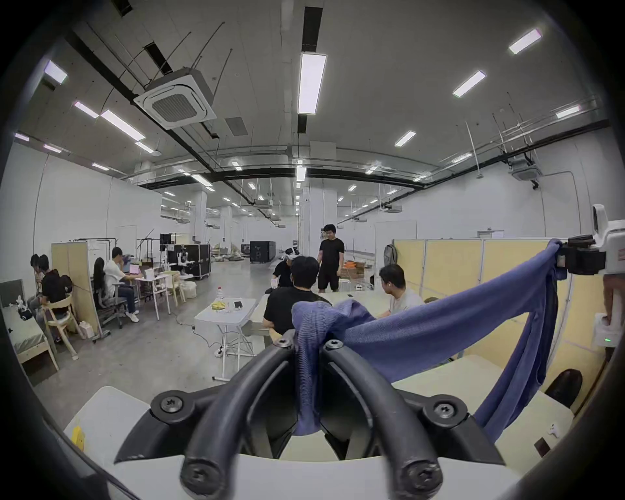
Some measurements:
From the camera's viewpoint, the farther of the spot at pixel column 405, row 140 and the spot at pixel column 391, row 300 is the spot at pixel column 405, row 140.
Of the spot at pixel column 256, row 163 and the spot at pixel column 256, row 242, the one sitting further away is the spot at pixel column 256, row 242.
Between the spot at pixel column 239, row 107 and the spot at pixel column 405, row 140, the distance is 5.81m.
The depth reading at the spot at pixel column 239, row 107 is 4.05m.
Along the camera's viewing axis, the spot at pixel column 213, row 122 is 4.55m out.
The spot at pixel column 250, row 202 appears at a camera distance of 7.45m.
